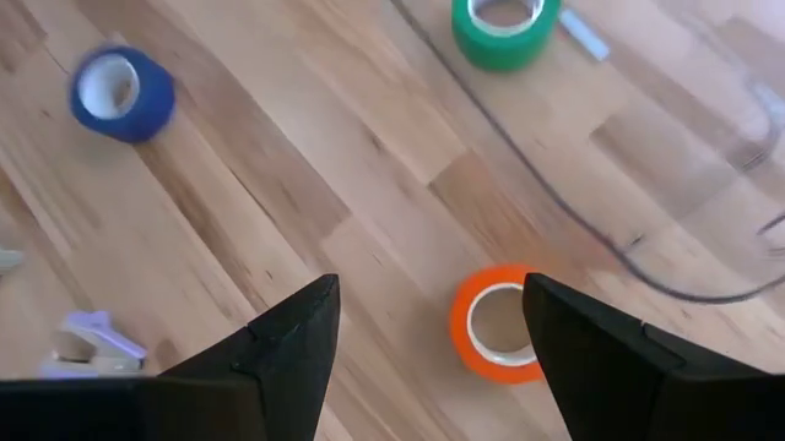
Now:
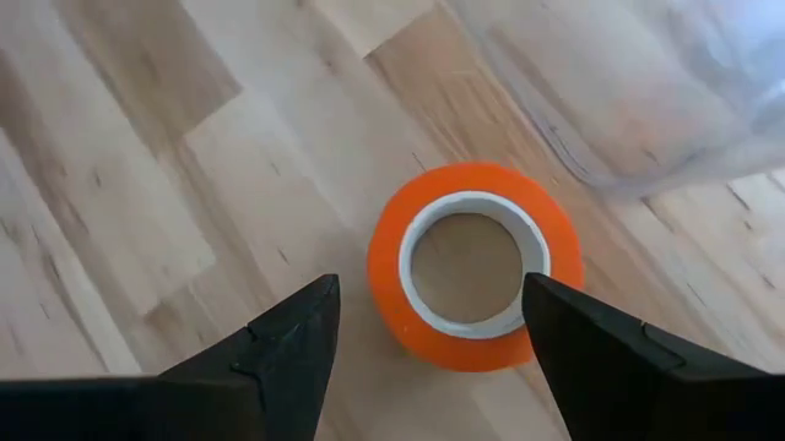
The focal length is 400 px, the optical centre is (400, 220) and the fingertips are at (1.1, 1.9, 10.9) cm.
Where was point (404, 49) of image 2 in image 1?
[451, 179]
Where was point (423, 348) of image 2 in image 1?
[482, 371]
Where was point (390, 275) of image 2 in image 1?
[462, 327]
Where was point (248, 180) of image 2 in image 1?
[363, 270]
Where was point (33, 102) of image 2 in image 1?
[223, 228]
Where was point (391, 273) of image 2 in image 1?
[462, 326]
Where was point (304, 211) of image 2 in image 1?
[399, 286]
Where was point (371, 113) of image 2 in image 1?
[434, 222]
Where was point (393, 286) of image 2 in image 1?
[463, 335]
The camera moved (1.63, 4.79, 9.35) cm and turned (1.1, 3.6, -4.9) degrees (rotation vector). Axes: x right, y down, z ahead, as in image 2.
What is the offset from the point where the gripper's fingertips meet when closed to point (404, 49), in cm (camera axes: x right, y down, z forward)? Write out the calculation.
Same point in image 1: (451, 179)
Lens distortion: small
Corrected for the turn = (451, 179) rotated by (-1.1, -3.6, 4.9) degrees = (429, 190)
Parallax in y = 190 − 49 = 141 px
Pixels from centre = 190 − 220 = -30 px
Depth = (focal length × move down − pixels from centre × move ahead) / parallax = (400 × 4.79 − (-30) × 9.35) / 141 = (1916 − (-280.5)) / 141 = 2196.5 / 141 = 15.6 cm
Right of the camera = (x − centre x) × depth / focal length = (404 − 400) × 15.6 / 400 = 0.2 cm
Down from the camera = (y − centre y) × depth / focal length = (49 − 220) × 15.6 / 400 = -6.7 cm
Offset = (right, down, depth) − fingertips = (0.2, -6.7, 15.6) − (1.1, 1.9, 10.9) = (-0.9, -8.6, 4.7) cm
Between the fingers? no
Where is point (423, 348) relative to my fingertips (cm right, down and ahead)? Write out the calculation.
Same point in image 1: (482, 371)
Lens distortion: small, but there's too little parallax to triangulate reliably
Depth ≈ 11.0 cm
Right of the camera = (x − centre x) × depth / focal length = (423 − 400) × 11.0 / 400 = 0.6 cm
Down from the camera = (y − centre y) × depth / focal length = (348 − 220) × 11.0 / 400 = 3.5 cm
Offset = (right, down, depth) − fingertips = (0.6, 3.5, 11.0) − (1.1, 1.9, 10.9) = (-0.5, 1.6, 0.1) cm
Between the fingers? maybe
